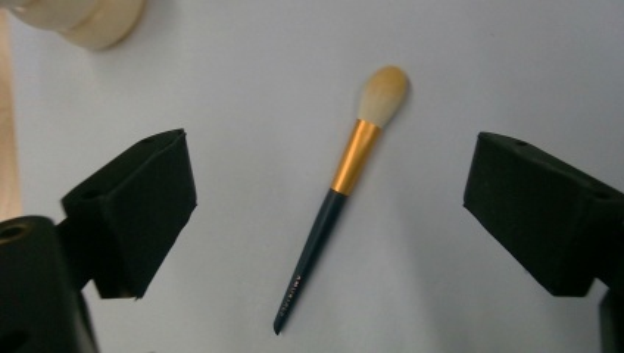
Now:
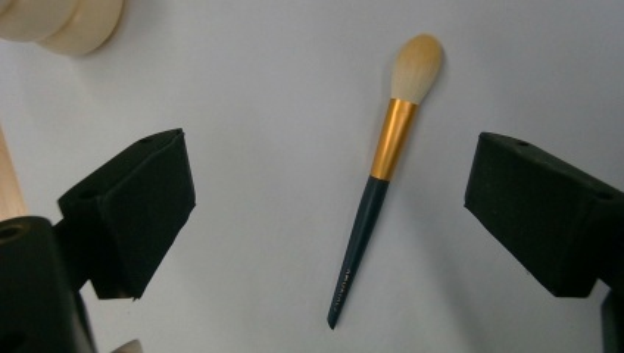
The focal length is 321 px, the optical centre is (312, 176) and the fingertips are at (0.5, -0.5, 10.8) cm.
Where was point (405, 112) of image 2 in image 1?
[369, 133]
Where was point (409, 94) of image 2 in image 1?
[374, 117]
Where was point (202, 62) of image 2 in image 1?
[203, 69]
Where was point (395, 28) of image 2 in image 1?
[369, 58]
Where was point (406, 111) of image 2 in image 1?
[370, 132]
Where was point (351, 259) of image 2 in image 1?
[303, 266]
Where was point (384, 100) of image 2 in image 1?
[353, 121]
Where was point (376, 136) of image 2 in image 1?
[340, 152]
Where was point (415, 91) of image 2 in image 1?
[379, 115]
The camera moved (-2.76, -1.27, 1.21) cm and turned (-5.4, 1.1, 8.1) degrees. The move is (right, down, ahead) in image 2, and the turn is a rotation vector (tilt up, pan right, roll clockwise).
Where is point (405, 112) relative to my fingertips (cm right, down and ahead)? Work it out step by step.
Match in image 1: (369, 133)
Lens distortion: small
Corrected for the turn = (369, 133) rotated by (5.4, -1.1, -8.1) degrees = (355, 95)
Shift in x = 355 - 405 = -50 px
Pixels from centre = 355 - 312 = 43 px
Depth = (focal length · move right - pixels from centre · move ahead) / shift = (321 · (-2.76) - 43 · 1.21) / (-50) = (-885.96 - 52.03) / (-50) = -937.99 / (-50) = 18.8 cm
Right of the camera = (x - centre x) · depth / focal length = (405 - 312) · 18.8 / 321 = 5.4 cm
Down from the camera = (y - centre y) · depth / focal length = (112 - 176) · 18.8 / 321 = -3.7 cm
From the fingertips = (right, down, depth) - fingertips = (5.4, -3.7, 18.8) - (0.5, -0.5, 10.8) = (4.9, -3.2, 8.0) cm
Is that point where the fingertips would close? no
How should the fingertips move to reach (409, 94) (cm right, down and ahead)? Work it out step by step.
Match in image 1: (374, 117)
Lens distortion: small
Corrected for the turn = (374, 117) rotated by (5.4, -1.1, -8.1) degrees = (358, 77)
Shift in x = 358 - 409 = -51 px
Pixels from centre = 358 - 312 = 46 px
Depth = (focal length · move right - pixels from centre · move ahead) / shift = (321 · (-2.76) - 46 · 1.21) / (-51) = (-885.96 - 55.66) / (-51) = -941.62 / (-51) = 18.5 cm
Right of the camera = (x - centre x) · depth / focal length = (409 - 312) · 18.5 / 321 = 5.6 cm
Down from the camera = (y - centre y) · depth / focal length = (94 - 176) · 18.5 / 321 = -4.7 cm
From the fingertips = (right, down, depth) - fingertips = (5.6, -4.7, 18.5) - (0.5, -0.5, 10.8) = (5.1, -4.2, 7.7) cm
Is that point where the fingertips would close? no
